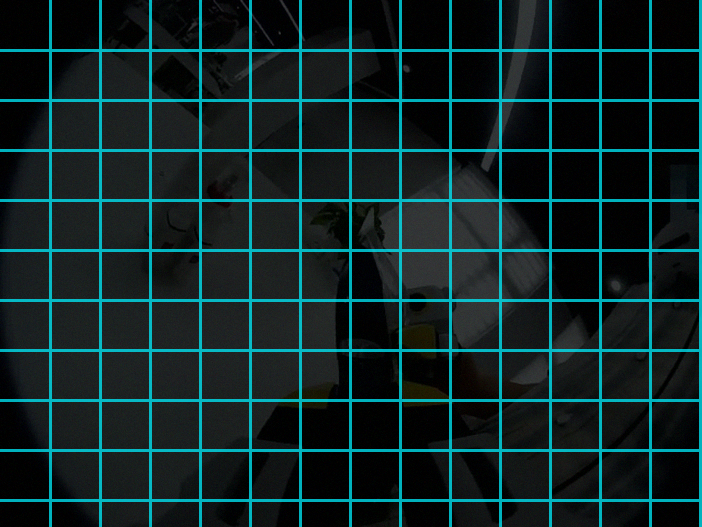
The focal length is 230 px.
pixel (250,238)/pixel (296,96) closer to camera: Pixel (250,238).
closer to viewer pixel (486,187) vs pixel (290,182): Pixel (486,187).
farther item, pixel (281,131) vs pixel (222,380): Pixel (281,131).
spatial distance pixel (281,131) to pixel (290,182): 1.06m.
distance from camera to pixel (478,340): 2.18m.
